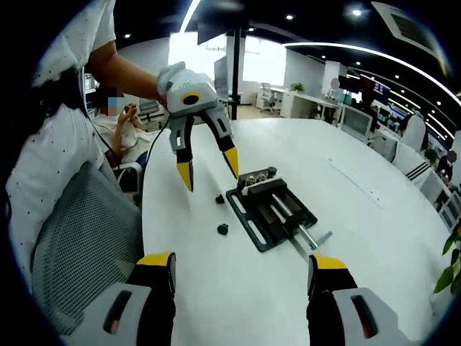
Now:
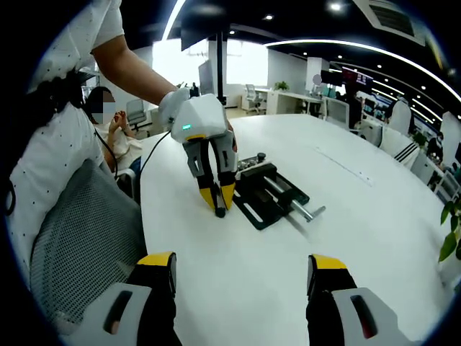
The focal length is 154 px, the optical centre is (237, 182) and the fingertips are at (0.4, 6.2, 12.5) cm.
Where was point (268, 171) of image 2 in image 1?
[277, 189]
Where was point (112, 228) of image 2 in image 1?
[110, 233]
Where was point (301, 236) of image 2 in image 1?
[303, 261]
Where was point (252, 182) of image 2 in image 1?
[259, 198]
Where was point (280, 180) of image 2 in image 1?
[289, 199]
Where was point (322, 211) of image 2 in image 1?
[328, 237]
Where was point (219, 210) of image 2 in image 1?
[222, 227]
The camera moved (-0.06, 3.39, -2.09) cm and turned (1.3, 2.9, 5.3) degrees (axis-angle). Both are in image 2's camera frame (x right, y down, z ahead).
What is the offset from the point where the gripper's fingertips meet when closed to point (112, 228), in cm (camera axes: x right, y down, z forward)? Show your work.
In image 1: (110, 233)
Lens distortion: too large to triangulate
Estimated depth: about 19.1 cm
Right of the camera: about -21.5 cm
Down from the camera: about 7.9 cm
From the fingertips = (right, down, depth) - fingertips = (-21.5, 7.9, 19.1) - (0.4, 6.2, 12.5) = (-21.9, 1.7, 6.6) cm
If I closed now, would that point be between the fingertips? no
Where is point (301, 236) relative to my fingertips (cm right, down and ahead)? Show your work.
In image 1: (303, 261)
Lens distortion: too large to triangulate
Estimated depth: about 23.7 cm
Right of the camera: about 11.1 cm
Down from the camera: about 9.2 cm
From the fingertips = (right, down, depth) - fingertips = (11.1, 9.2, 23.7) - (0.4, 6.2, 12.5) = (10.7, 3.0, 11.2) cm
If I closed now, would that point be between the fingertips? no
